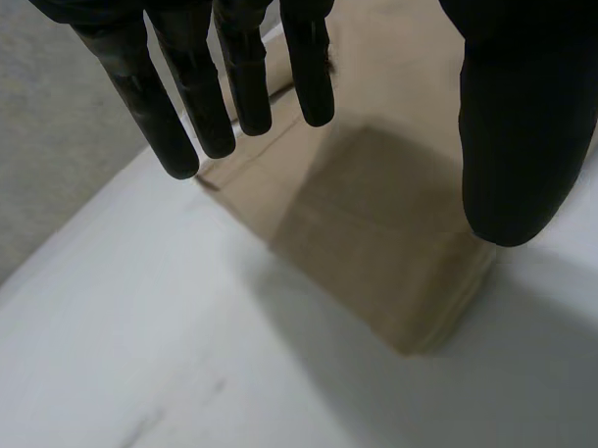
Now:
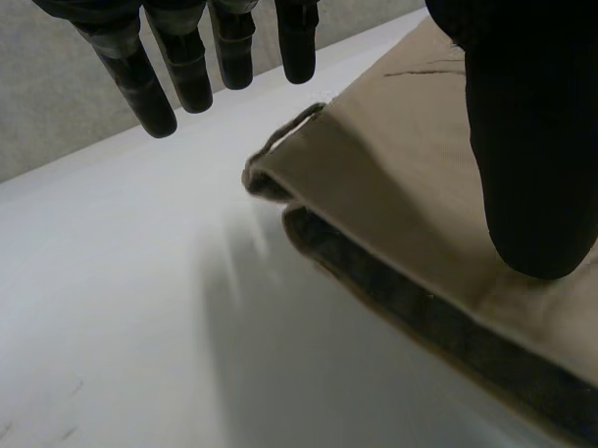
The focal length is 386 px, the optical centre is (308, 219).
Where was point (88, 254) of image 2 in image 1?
[141, 272]
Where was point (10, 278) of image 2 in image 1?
[75, 326]
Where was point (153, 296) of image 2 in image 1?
[229, 266]
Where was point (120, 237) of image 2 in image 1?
[164, 247]
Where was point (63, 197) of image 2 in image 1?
[83, 251]
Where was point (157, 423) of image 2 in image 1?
[299, 342]
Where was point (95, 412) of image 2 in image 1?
[233, 364]
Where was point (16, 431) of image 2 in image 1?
[166, 413]
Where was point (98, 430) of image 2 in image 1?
[246, 374]
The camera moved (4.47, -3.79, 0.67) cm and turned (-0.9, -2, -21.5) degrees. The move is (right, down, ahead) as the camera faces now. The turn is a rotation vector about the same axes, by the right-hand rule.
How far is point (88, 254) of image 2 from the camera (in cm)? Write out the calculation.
Match in image 1: (141, 272)
Lens distortion: small
Corrected for the turn = (141, 272) rotated by (0.9, 2, 21.5) degrees = (150, 204)
Shift in x = 150 - 88 = 62 px
Pixels from centre = 150 - 308 = -158 px
Depth = (focal length · move right - pixels from centre · move ahead) / shift = (386 · 4.47 - (-158) · 0.67) / 62 = (1725.42 - (-105.86)) / 62 = 1831.28 / 62 = 29.5 cm
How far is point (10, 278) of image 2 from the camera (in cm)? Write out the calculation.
Match in image 1: (75, 326)
Lens distortion: small
Corrected for the turn = (75, 326) rotated by (0.9, 2, 21.5) degrees = (72, 229)
Shift in x = 72 - 10 = 62 px
Pixels from centre = 72 - 308 = -236 px
Depth = (focal length · move right - pixels from centre · move ahead) / shift = (386 · 4.47 - (-236) · 0.67) / 62 = (1725.42 - (-158.12)) / 62 = 1883.54 / 62 = 30.4 cm
